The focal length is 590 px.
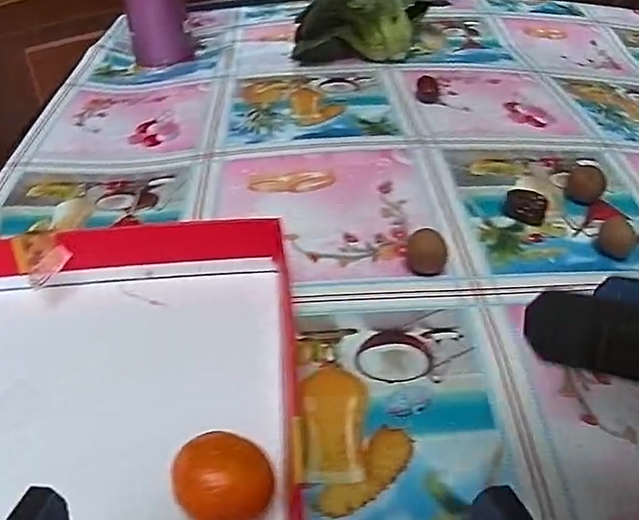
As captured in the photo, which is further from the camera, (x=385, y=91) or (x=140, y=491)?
(x=385, y=91)

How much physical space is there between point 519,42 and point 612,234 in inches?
14.12

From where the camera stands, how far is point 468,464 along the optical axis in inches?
7.94

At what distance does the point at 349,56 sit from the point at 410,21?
0.073 m

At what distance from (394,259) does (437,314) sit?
4.4 centimetres

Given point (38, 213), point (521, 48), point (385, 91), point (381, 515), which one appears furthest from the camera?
point (521, 48)

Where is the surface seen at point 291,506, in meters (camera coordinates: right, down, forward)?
(-0.007, 0.072, 0.161)

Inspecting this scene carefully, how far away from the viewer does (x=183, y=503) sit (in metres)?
0.161

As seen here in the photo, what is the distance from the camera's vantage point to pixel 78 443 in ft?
0.648

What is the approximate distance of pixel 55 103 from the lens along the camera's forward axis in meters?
0.459

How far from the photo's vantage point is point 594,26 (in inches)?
23.86

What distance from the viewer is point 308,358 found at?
246 millimetres

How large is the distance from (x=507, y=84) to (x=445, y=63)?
66 millimetres

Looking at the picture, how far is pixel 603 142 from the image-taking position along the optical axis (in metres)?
0.401

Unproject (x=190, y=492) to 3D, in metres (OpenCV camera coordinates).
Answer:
(-0.038, 0.068, 0.160)

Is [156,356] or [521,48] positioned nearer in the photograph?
[156,356]

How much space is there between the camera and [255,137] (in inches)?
16.03

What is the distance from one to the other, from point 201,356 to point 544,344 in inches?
5.69

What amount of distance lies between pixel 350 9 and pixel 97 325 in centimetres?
35.1

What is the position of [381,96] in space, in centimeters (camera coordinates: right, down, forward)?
(5.1, -13.2, 45.8)

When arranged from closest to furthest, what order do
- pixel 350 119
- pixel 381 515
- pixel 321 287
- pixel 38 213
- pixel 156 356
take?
pixel 381 515, pixel 156 356, pixel 321 287, pixel 38 213, pixel 350 119

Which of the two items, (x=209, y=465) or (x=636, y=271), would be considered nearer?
(x=209, y=465)

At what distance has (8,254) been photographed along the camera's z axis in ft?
0.855
